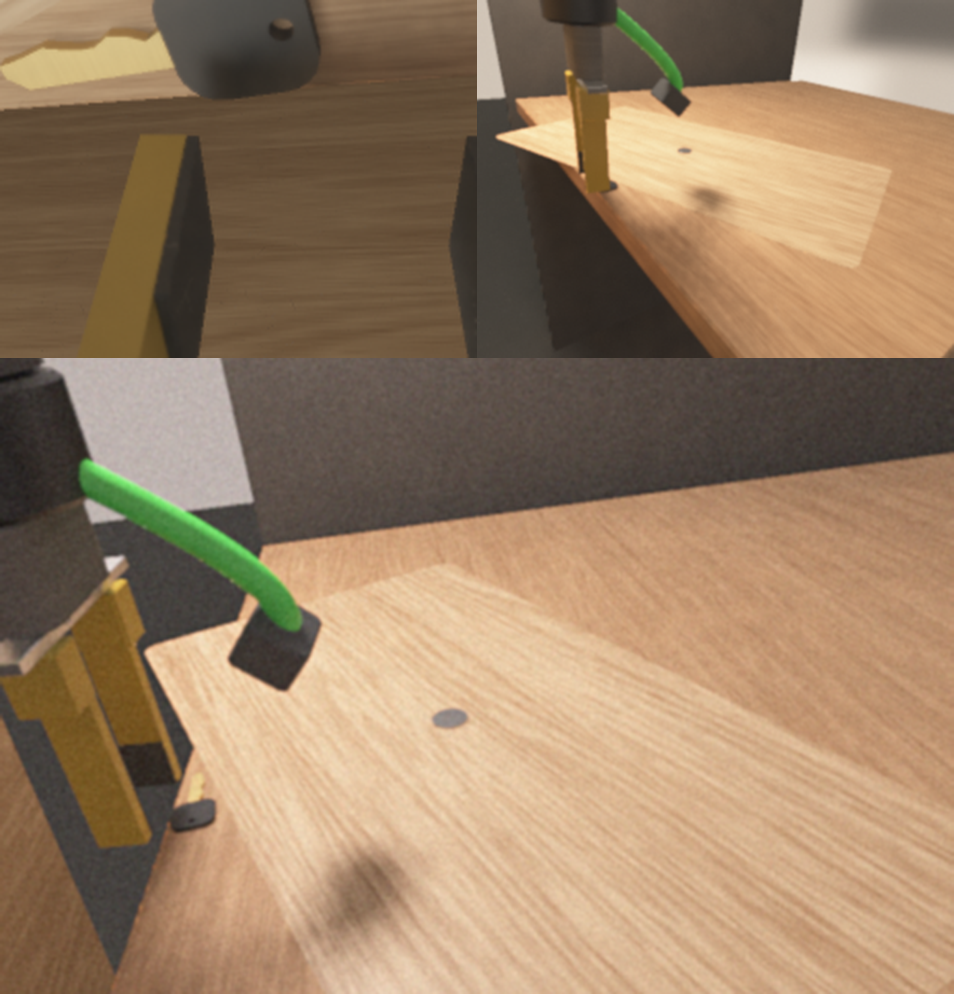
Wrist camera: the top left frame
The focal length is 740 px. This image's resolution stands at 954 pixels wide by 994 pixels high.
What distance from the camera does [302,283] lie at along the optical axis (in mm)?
534

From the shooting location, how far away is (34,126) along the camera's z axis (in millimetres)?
740

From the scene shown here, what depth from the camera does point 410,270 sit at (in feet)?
1.709

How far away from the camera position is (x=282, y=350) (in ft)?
1.635

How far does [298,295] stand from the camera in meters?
0.527

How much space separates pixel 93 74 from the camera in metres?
0.122

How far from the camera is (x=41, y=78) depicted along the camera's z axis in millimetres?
124
